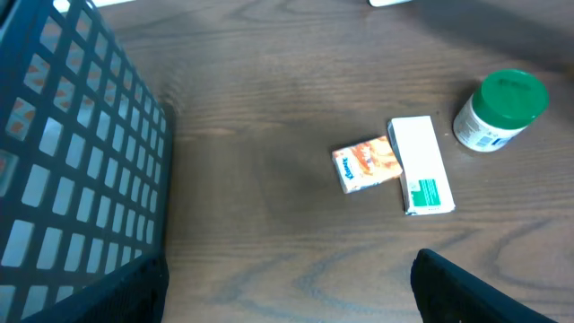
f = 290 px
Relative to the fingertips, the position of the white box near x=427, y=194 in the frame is higher.
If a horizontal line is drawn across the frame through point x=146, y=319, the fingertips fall above it.
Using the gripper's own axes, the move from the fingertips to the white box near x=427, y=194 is 163 mm right, 113 mm down and 220 mm forward.
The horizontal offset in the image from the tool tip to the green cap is 241 mm right.
